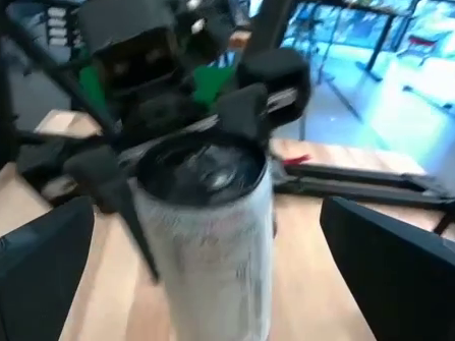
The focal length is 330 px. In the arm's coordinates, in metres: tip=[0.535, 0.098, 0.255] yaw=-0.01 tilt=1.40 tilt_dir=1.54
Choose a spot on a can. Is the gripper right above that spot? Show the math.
Can: pixel (203, 194)
Where the gripper would land: (209, 249)
Error right in the image: about -0.004 m
Error up in the image: about 0.013 m
Image right, in the arm's axes = (cos(yaw), sin(yaw)) = (cos(-0.01), sin(-0.01)) = (1.000, -0.010)
Image up, in the arm's axes = (-sin(yaw), cos(yaw)) = (0.010, 1.000)
Move = error right * image right + error up * image up = -0.004 * (1.000, -0.010) + 0.013 * (0.010, 1.000) = (-0.004, 0.013) m
Goal = tip + move = (0.535, 0.098) + (-0.004, 0.013) = (0.531, 0.111) m
Length of the move = sqrt((-0.004)^2 + 0.013^2) = 0.014 m
Lined up (within 0.02 m)? 0.014 < 0.02, so yes
